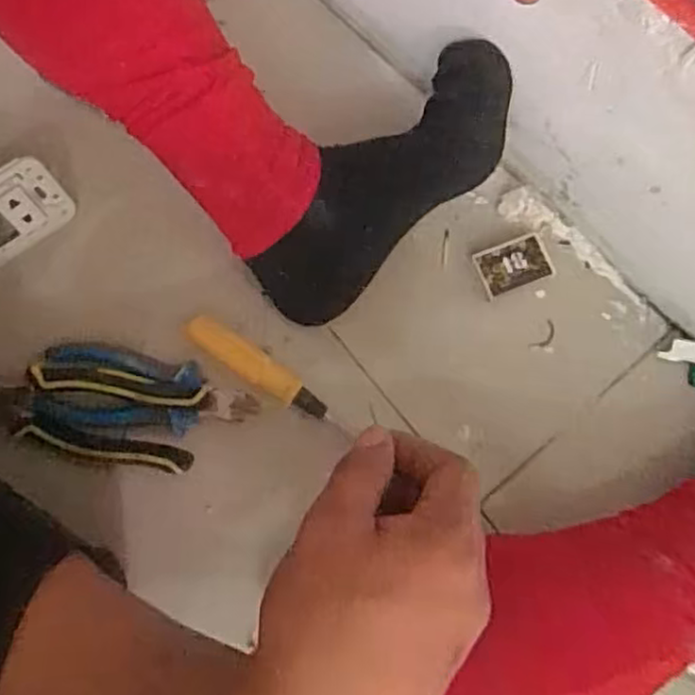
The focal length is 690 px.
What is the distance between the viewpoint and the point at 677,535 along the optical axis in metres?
0.44

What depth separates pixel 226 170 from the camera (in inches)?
16.42

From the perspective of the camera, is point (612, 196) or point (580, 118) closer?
point (580, 118)

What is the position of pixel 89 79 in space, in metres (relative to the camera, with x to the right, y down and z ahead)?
(-0.155, -0.159, 0.383)

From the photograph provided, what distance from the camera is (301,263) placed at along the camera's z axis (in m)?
0.51

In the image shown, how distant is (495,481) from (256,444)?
186 mm

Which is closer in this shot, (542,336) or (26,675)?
(26,675)

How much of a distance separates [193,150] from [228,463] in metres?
0.26

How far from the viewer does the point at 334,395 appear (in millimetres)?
519

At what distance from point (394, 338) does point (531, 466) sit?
13.2 cm

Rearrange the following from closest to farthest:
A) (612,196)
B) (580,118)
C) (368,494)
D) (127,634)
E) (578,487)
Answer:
(368,494)
(127,634)
(580,118)
(612,196)
(578,487)

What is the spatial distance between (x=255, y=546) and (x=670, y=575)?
0.896 ft

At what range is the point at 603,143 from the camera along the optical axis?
42.2 centimetres

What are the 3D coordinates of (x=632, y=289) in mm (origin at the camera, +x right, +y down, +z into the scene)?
(218, -47, 542)

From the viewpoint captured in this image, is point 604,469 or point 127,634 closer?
point 127,634

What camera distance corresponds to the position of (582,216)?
0.52m

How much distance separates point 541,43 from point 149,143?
252mm

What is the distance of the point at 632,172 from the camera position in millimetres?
424

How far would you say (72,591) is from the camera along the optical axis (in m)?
0.38

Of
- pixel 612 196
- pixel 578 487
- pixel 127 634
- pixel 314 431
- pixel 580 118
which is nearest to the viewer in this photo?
pixel 127 634

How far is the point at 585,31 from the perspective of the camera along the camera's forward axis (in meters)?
0.36

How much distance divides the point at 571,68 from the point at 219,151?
0.22 meters

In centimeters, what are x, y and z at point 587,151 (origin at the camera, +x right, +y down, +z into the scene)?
(15.7, -12.9, 44.5)
